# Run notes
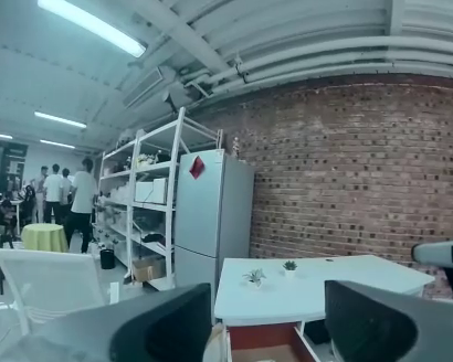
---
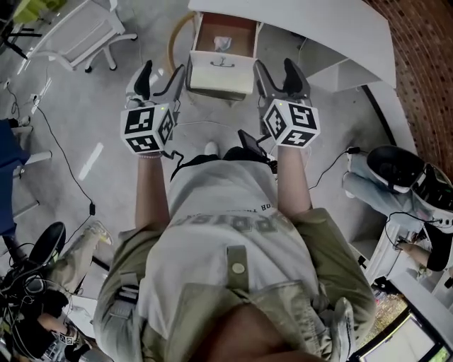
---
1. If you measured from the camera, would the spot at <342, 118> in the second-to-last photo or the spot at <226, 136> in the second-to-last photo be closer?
That's the spot at <342, 118> in the second-to-last photo.
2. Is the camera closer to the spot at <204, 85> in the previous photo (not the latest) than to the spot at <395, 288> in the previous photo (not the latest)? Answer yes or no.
No.
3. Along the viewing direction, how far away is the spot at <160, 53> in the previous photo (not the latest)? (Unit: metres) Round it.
Approximately 1.9 m.
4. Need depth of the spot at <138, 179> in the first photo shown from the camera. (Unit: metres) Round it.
Estimated at 2.2 m.
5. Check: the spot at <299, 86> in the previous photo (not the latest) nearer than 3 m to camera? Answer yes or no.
Yes.
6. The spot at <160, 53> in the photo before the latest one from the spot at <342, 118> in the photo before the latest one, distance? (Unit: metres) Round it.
That's roughly 2.2 m.
